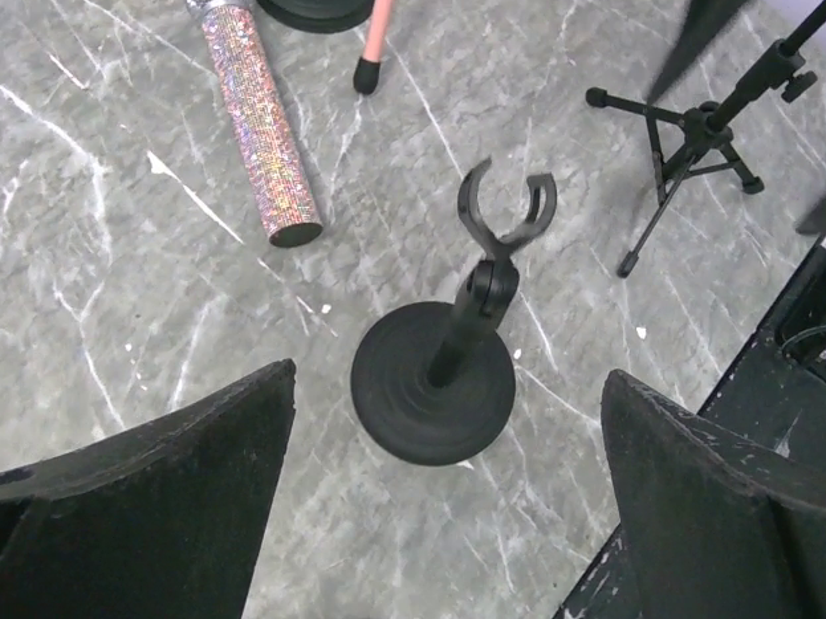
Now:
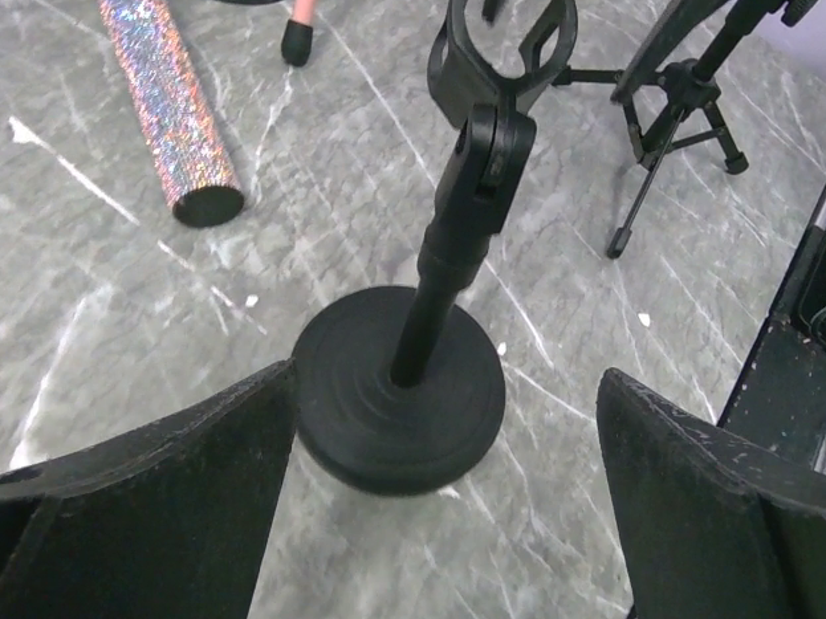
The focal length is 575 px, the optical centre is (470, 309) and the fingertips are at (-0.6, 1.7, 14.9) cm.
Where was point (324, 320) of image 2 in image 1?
[380, 328]
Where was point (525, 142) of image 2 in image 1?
[511, 287]
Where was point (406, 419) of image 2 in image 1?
[437, 412]
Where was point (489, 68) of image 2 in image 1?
[492, 235]
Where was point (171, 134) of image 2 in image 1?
[269, 178]
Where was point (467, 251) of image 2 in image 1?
[475, 339]
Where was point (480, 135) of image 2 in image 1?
[481, 284]
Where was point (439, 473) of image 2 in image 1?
[459, 452]
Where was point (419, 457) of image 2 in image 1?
[445, 440]
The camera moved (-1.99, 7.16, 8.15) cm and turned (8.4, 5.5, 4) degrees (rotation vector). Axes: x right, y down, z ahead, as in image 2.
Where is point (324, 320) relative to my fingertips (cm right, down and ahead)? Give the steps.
Match in image 1: (380, 328)
Lens distortion: small
Without the rotation = (380, 328) rotated by (-8.4, -5.5, -4) degrees = (325, 423)
Shift in y = 423 - 320 = 103 px
Pixels from centre = 423 - 309 = 114 px
Depth = (focal length · move down - pixels from centre · move ahead) / shift = (575 · 7.16 - 114 · 8.15) / 103 = (4117 - 929.1) / 103 = 3187.9 / 103 = 31.0 cm
Right of the camera = (x - centre x) · depth / focal length = (324 - 470) · 31.0 / 575 = -7.9 cm
Down from the camera = (y - centre y) · depth / focal length = (320 - 309) · 31.0 / 575 = 0.6 cm
Offset = (right, down, depth) - fingertips = (-7.9, 0.6, 31.0) - (-0.6, 1.7, 14.9) = (-7.3, -1.1, 16.1) cm
Between the fingers? no
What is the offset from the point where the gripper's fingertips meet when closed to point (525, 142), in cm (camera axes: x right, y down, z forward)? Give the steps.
Match in image 1: (511, 287)
Lens distortion: small
Without the rotation = (511, 287) rotated by (-8.4, -5.5, -4) degrees = (457, 371)
Shift in y = 371 - 142 = 229 px
Pixels from centre = 371 - 309 = 62 px
Depth = (focal length · move down - pixels from centre · move ahead) / shift = (575 · 7.16 - 62 · 8.15) / 229 = (4117 - 505.3) / 229 = 3611.7 / 229 = 15.8 cm
Right of the camera = (x - centre x) · depth / focal length = (525 - 470) · 15.8 / 575 = 1.5 cm
Down from the camera = (y - centre y) · depth / focal length = (142 - 309) · 15.8 / 575 = -4.6 cm
Offset = (right, down, depth) - fingertips = (1.5, -4.6, 15.8) - (-0.6, 1.7, 14.9) = (2.1, -6.3, 0.9) cm
Between the fingers? no
